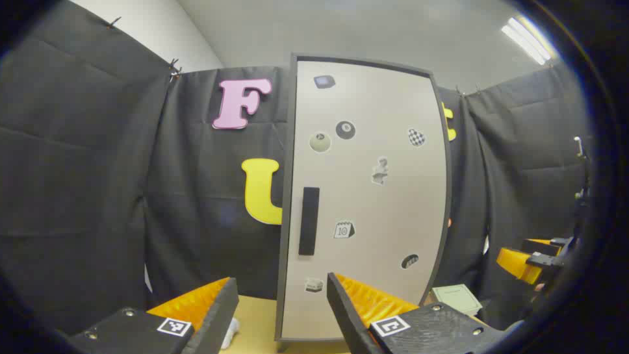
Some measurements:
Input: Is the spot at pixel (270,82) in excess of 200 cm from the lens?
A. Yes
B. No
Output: B. No
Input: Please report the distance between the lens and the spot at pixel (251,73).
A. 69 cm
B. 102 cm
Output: B. 102 cm
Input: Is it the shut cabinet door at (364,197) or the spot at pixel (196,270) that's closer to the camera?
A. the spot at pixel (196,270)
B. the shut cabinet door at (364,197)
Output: B. the shut cabinet door at (364,197)
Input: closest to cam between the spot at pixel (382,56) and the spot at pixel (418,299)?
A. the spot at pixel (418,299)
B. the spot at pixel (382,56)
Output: A. the spot at pixel (418,299)
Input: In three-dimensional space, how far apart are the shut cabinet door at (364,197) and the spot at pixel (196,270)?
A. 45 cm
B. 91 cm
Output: B. 91 cm
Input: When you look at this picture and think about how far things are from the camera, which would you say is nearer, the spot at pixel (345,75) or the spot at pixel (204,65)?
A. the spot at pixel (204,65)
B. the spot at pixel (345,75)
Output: B. the spot at pixel (345,75)
